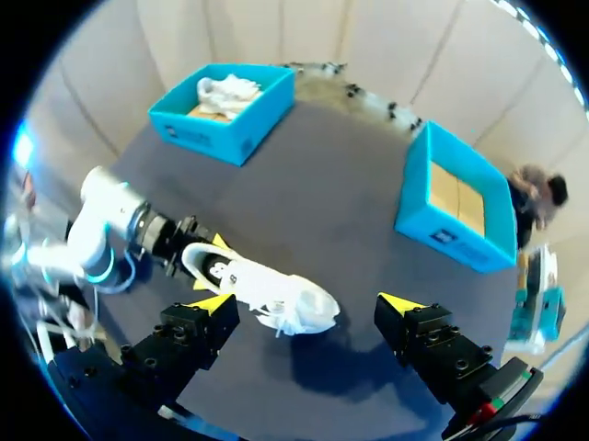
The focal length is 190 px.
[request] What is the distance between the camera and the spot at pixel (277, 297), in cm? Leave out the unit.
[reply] 29.2
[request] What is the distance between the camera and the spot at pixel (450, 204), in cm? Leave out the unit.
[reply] 46.6
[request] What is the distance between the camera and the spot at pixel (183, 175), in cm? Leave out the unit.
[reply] 44.5
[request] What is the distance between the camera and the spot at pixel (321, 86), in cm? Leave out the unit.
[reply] 183.6
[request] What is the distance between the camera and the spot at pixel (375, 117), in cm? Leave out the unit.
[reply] 170.1
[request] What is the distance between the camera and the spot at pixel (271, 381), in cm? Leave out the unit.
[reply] 29.9
